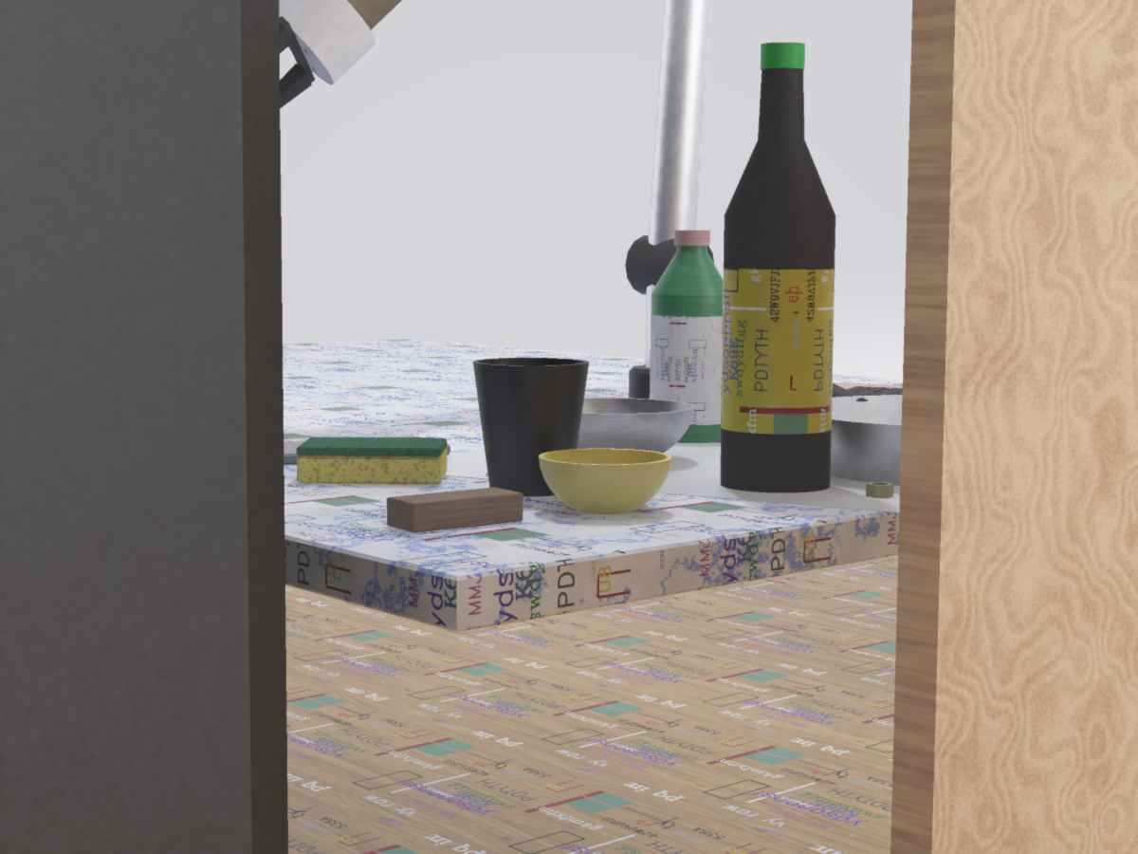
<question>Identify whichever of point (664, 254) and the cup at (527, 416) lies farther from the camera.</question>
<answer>Point (664, 254)</answer>
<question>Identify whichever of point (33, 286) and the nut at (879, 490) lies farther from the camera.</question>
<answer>The nut at (879, 490)</answer>
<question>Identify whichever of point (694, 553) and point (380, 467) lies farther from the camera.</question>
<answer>Point (380, 467)</answer>
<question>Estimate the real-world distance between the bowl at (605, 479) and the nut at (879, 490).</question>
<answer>0.2 meters</answer>
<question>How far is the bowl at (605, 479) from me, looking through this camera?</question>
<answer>1.1 meters</answer>
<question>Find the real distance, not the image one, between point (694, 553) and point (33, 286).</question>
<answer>0.4 meters</answer>
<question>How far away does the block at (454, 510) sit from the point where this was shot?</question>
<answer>1.1 meters</answer>
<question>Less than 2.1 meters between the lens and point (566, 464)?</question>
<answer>Yes</answer>
